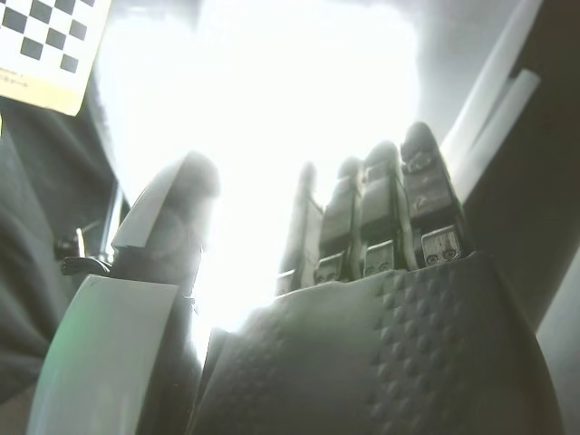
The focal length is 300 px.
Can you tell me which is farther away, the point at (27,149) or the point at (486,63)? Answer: The point at (27,149) lies farther out.
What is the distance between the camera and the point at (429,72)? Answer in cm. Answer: Estimated at 30.0 cm.
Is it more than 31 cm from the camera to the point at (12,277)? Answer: yes
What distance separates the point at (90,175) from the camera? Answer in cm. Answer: Looks like 59.4 cm.
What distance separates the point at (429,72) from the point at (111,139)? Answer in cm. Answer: I'd say 54.8 cm.
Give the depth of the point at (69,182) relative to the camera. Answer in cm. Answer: It's roughly 58.2 cm from the lens.
